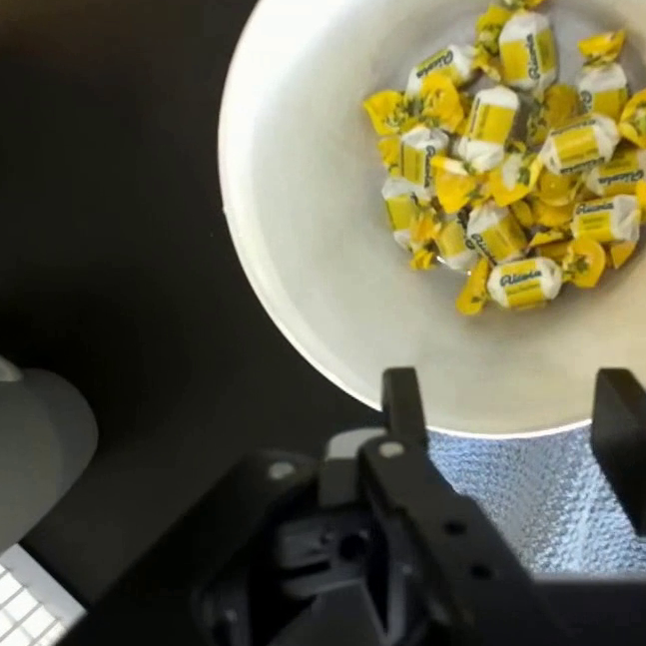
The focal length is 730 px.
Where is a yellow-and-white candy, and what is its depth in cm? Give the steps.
Position in the image: (528, 47)
Edge pixels: (499, 52), (556, 52)
Size in the image = 556 - 499 = 57 px
Real size ~ 1.8 cm
Distance from the camera = focal length * real size / size in the image = 730 * 1.8 / 57 = 23.1 cm
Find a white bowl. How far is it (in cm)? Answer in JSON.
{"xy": [332, 45], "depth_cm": 23.6}
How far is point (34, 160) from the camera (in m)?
0.350
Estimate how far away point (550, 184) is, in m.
0.254
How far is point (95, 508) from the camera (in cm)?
41.9
